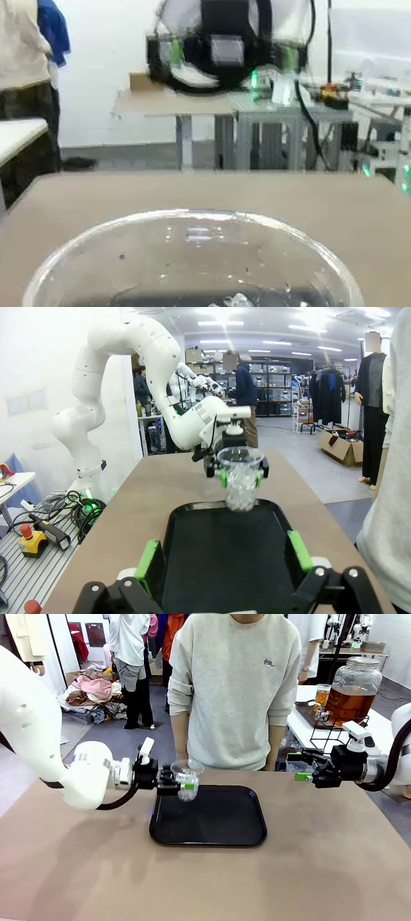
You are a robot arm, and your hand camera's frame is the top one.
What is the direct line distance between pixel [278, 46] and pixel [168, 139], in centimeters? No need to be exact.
approximately 397 cm
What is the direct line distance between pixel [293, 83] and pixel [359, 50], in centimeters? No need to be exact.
approximately 47 cm
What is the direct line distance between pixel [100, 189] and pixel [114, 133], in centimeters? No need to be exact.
approximately 360 cm
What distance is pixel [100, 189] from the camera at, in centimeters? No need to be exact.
approximately 68 cm
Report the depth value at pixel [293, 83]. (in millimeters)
approximately 2393 mm
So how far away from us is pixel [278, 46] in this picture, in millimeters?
approximately 408 mm
